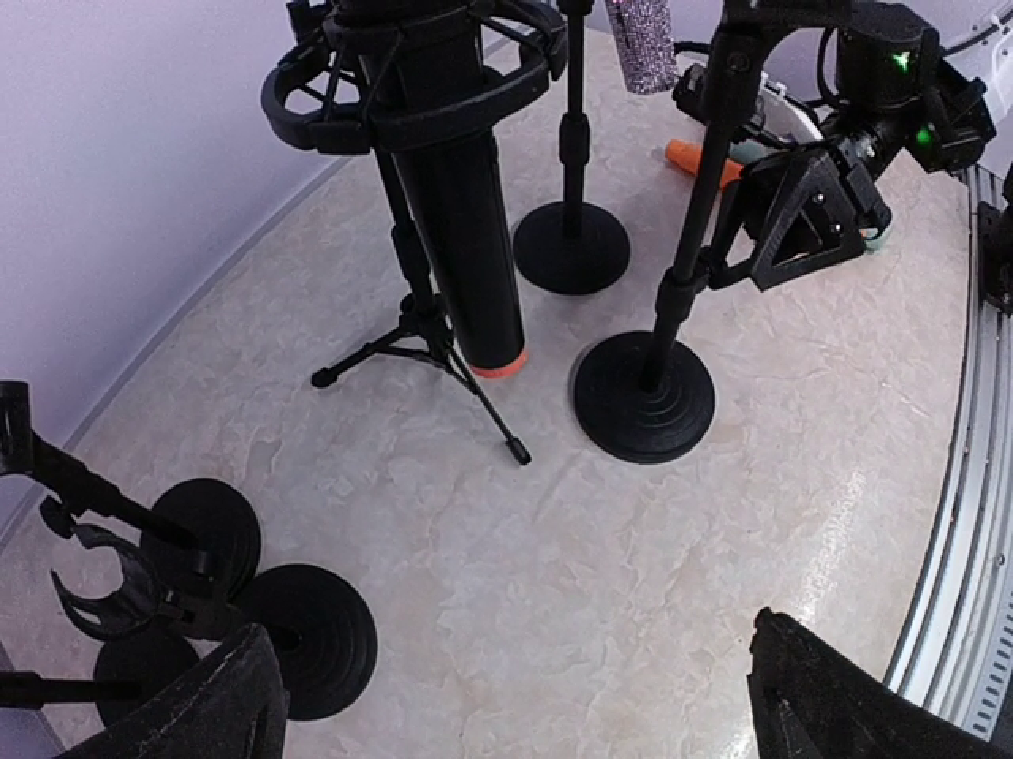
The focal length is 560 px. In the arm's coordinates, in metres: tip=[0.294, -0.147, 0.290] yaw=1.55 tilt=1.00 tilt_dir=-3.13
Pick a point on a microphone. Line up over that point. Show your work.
Microphone: pixel (641, 22)
Spot straight below the gripper: (538, 676)
Error right in the image ≈ 0.082 m
Error up in the image ≈ 0.323 m
Image right, in the arm's axes = (cos(yaw), sin(yaw)) = (cos(1.55), sin(1.55)) = (0.021, 1.000)
Image up, in the arm's axes = (-sin(yaw), cos(yaw)) = (-1.000, 0.021)
Move = error right · image right + error up · image up = 0.082 · (0.021, 1.000) + 0.323 · (-1.000, 0.021) = (-0.321, 0.089) m
New position = tip + move = (0.294, -0.147) + (-0.321, 0.089) = (-0.027, -0.058) m
Length of the move = √((-0.321)² + 0.089²) = 0.333 m
Already lined up (within 0.02 m)? 0.333 ≥ 0.02, so no
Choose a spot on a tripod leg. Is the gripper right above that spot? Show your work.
Tripod leg: pixel (518, 451)
Spot straight below the gripper: (538, 676)
Error right in the image ≈ -0.009 m
Error up in the image ≈ 0.161 m
Image right, in the arm's axes = (cos(yaw), sin(yaw)) = (cos(1.55), sin(1.55)) = (0.021, 1.000)
Image up, in the arm's axes = (-sin(yaw), cos(yaw)) = (-1.000, 0.021)
Move = error right · image right + error up · image up = -0.009 · (0.021, 1.000) + 0.161 · (-1.000, 0.021) = (-0.161, -0.006) m
New position = tip + move = (0.294, -0.147) + (-0.161, -0.006) = (0.133, -0.153) m
Length of the move = √((-0.161)² + (-0.006)²) = 0.161 m
Lined up (within 0.02 m)? 0.161 ≥ 0.02, so no
